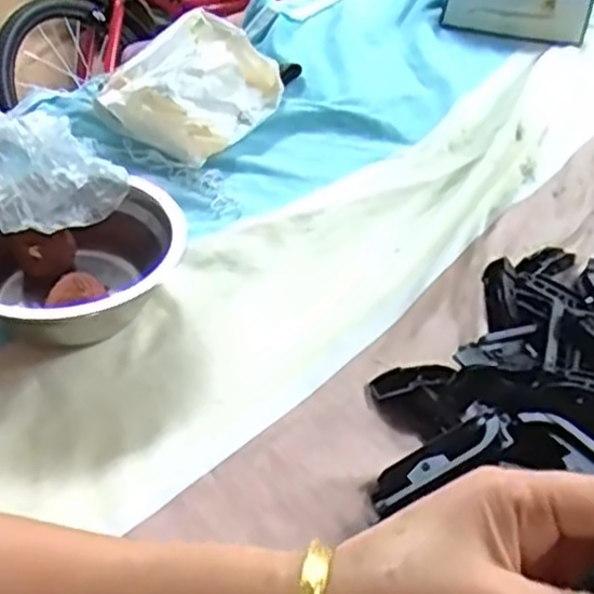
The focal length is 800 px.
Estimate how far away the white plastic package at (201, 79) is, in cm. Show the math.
Edge pixels: (119, 131), (242, 29)
Actual size ≈ 12.4 cm
Size in the image = √((242 - 119)² + (131 - 29)²) = 160 px
Distance from the camera = focal length × actual size / size in the image = 800 × 12.4 / 160 = 62.0 cm
